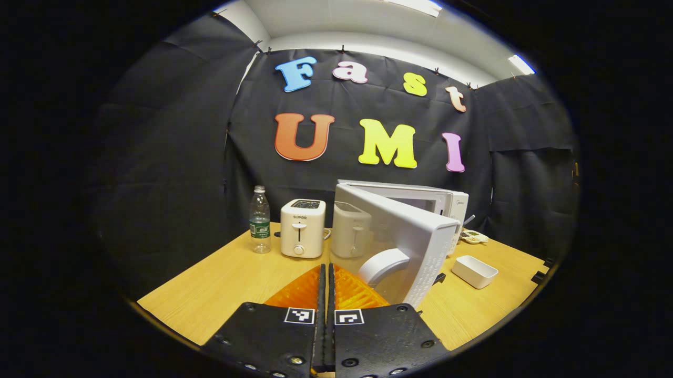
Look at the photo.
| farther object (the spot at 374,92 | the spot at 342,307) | the spot at 374,92 |
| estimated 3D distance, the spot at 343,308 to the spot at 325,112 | 925 mm |
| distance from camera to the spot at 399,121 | 845 mm |
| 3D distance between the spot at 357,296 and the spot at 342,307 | 17 mm |
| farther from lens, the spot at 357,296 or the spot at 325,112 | the spot at 325,112 |
